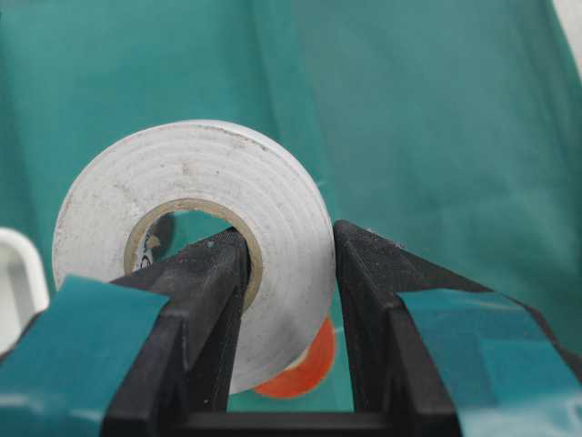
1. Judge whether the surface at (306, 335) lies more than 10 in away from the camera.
no
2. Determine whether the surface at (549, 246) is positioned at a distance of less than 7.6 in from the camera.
no
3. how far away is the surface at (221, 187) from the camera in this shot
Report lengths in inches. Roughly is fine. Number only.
6
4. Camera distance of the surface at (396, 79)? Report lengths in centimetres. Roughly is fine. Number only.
45
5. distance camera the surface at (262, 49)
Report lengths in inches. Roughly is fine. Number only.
17
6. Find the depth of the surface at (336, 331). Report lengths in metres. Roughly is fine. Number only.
0.42
